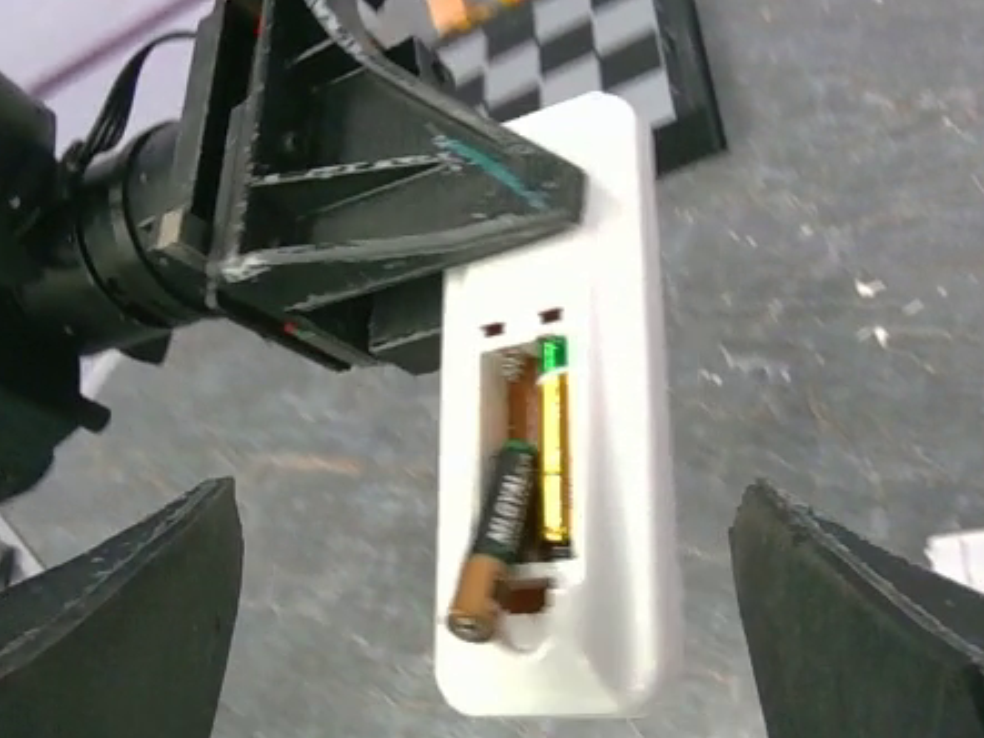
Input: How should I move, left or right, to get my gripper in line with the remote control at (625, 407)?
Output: right
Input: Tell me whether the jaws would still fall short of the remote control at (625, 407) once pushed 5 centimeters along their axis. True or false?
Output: false
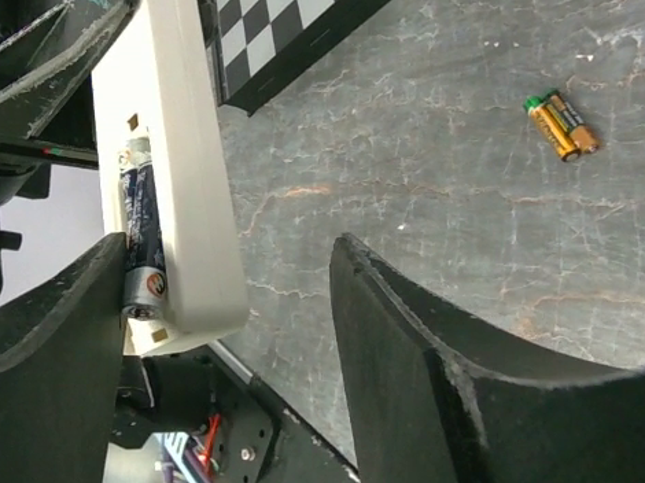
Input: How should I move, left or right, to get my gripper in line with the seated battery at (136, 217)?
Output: left
